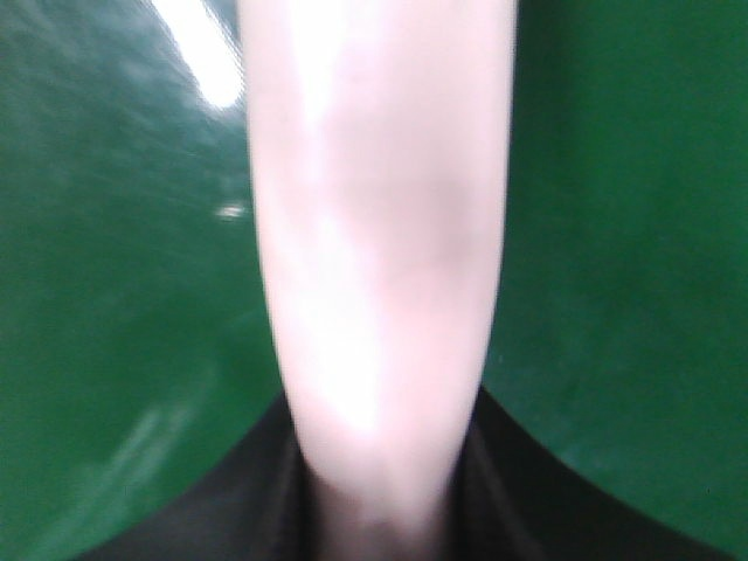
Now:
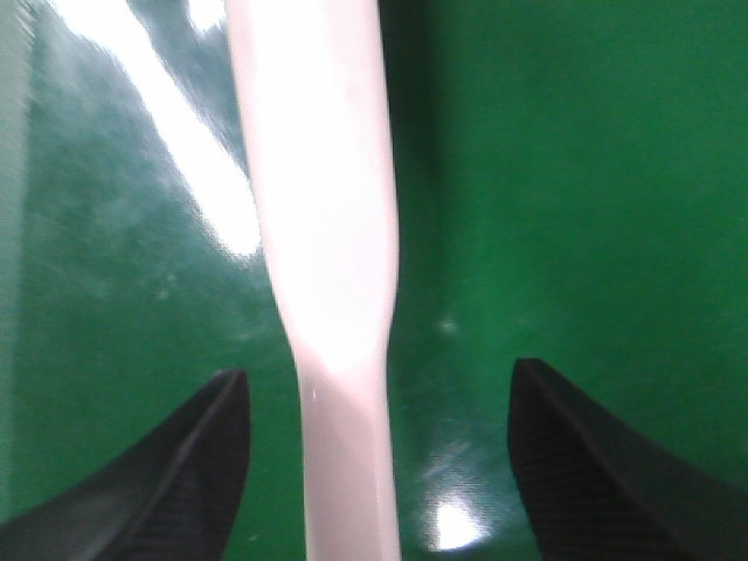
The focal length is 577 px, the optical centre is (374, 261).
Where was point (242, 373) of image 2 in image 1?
on the gripper
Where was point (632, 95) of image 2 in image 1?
out of view
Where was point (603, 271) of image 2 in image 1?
[700, 407]
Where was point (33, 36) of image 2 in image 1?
out of view
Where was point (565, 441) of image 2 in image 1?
on the gripper
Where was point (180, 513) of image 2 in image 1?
on the gripper
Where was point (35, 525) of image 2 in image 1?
on the gripper
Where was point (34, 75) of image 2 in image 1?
out of view
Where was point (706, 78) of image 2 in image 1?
out of view
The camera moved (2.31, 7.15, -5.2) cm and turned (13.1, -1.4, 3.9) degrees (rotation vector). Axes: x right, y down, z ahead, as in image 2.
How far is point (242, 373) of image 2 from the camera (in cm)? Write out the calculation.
Match in image 1: it moves with the camera, so can't triangulate
Depth ≈ 11.3 cm
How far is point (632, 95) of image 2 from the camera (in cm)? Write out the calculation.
Match in image 1: out of view, so can't triangulate
Depth ≈ 20.6 cm
